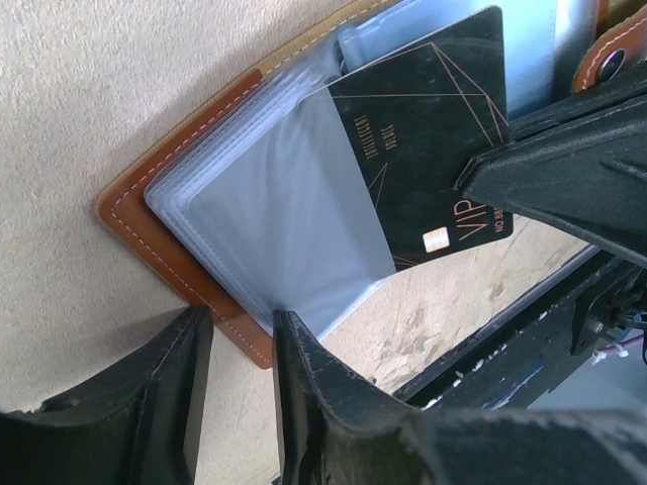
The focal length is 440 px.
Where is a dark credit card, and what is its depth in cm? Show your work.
Pixel: (422, 101)
Edges: (363, 173), (505, 120)
Span in the image = sqrt((505 - 363)^2 + (173 - 120)^2) = 152 px
Real span ≈ 4.3 cm
Distance from the camera = focal length * real span / span in the image = 440 * 4.3 / 152 = 12.4 cm
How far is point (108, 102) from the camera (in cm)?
10.6
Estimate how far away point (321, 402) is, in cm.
7.1
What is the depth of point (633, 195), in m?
0.126
